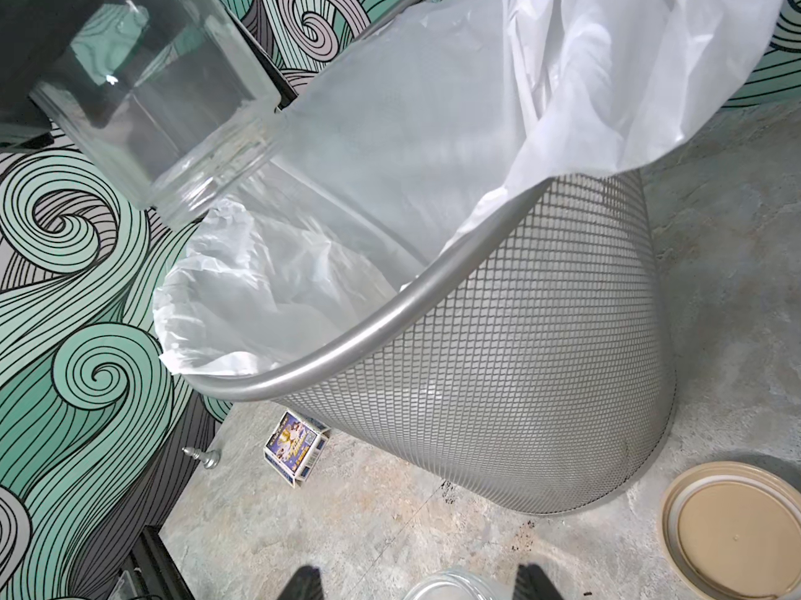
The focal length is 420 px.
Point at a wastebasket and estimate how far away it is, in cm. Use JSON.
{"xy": [506, 373], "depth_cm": 17.0}
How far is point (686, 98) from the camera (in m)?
0.105
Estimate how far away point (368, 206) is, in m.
0.349
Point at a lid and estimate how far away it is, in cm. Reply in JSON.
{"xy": [745, 544], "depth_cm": 26.0}
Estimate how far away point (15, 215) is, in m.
0.570
